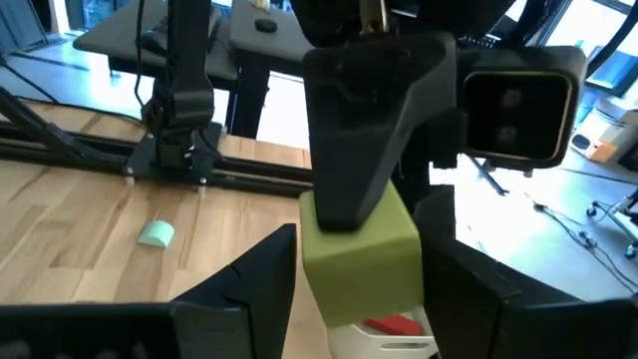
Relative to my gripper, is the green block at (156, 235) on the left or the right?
left
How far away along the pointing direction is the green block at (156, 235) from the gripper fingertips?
28.0 centimetres
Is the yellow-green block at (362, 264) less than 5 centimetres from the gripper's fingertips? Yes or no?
yes
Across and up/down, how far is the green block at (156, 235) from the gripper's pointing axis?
23.8 centimetres left, then 16.5 centimetres down
